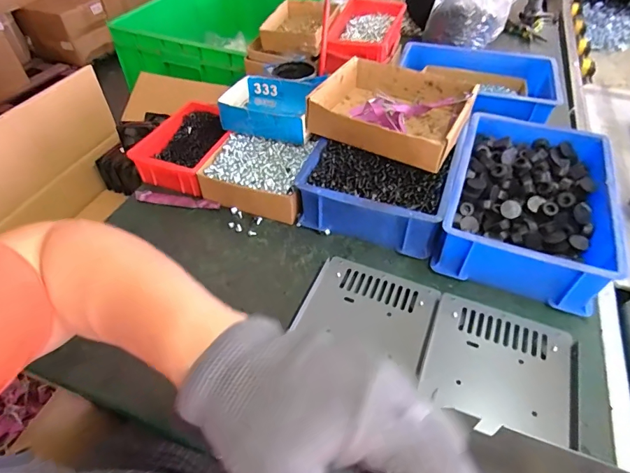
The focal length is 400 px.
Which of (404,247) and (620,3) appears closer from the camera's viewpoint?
(404,247)

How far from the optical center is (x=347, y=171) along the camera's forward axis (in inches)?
23.67

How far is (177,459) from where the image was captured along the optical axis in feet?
1.66

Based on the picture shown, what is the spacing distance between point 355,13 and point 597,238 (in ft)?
2.34

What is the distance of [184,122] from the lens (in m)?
0.73

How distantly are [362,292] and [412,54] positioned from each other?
23.86 inches

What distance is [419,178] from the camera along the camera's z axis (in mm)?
580

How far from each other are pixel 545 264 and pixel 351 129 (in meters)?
0.30

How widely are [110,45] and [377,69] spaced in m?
2.35

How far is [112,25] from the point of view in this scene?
108.3 centimetres

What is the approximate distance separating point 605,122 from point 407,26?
0.55 meters

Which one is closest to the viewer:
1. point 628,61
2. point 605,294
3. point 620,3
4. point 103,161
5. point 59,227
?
point 59,227

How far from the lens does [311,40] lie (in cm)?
82.3

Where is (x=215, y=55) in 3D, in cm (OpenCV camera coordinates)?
(-25.5, -45.9, 101.1)

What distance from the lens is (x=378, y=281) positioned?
1.719 ft

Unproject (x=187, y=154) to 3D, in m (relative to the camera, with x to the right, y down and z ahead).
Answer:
(-0.229, -0.148, 0.712)

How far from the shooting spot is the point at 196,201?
2.078 ft

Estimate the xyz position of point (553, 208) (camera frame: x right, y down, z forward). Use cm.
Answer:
(32.9, -3.9, 56.4)

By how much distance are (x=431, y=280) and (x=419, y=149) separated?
17.7 cm

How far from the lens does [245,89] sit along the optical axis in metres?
0.71

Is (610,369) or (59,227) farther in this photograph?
(610,369)

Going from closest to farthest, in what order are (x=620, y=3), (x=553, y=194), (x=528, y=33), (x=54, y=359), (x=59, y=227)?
(x=59, y=227)
(x=54, y=359)
(x=553, y=194)
(x=528, y=33)
(x=620, y=3)
